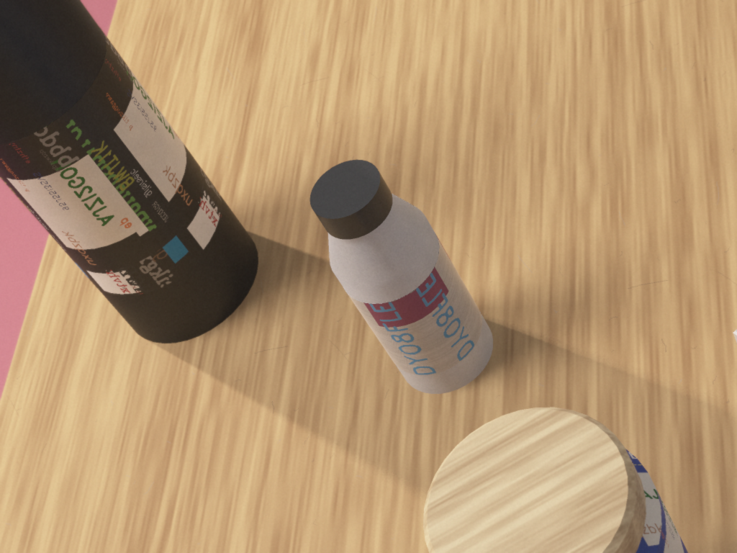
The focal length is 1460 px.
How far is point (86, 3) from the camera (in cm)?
251.9
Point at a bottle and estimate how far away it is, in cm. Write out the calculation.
Position in the image: (401, 279)
Edge pixels: (355, 304), (442, 247)
Apparent size = √((442 − 355)² + (304 − 247)²) = 104 px
True size ≈ 4.3 cm
Depth = focal length × true size / apparent size = 1460 × 4.3 / 104 = 60.4 cm
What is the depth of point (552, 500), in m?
0.430
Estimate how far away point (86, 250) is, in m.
0.671
